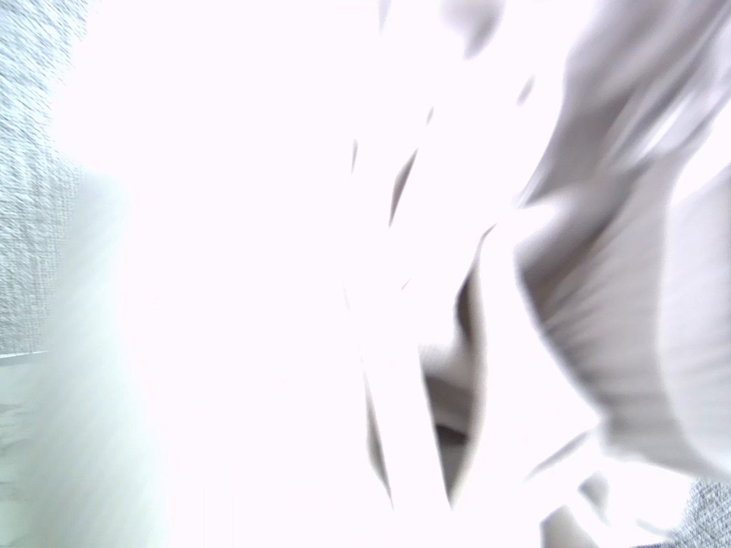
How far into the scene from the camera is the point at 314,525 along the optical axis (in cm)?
9.2

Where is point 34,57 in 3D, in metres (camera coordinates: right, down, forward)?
(-0.328, -0.202, 0.342)

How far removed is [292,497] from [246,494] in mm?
14

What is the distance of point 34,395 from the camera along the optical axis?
0.243 ft

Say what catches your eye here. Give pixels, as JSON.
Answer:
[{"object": "cloth", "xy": [653, 284]}]

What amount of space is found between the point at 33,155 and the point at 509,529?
1.759ft

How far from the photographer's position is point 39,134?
0.372 m

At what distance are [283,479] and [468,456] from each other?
0.088 m

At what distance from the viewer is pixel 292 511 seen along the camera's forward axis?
7.2 centimetres

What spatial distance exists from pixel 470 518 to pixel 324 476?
0.046 metres

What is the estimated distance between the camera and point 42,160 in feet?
1.255

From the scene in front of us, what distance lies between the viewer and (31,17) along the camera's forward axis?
32.8 centimetres

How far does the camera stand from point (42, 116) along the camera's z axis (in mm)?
366

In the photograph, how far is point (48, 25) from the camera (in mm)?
336

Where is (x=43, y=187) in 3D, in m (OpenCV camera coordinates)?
(-0.373, -0.095, 0.394)
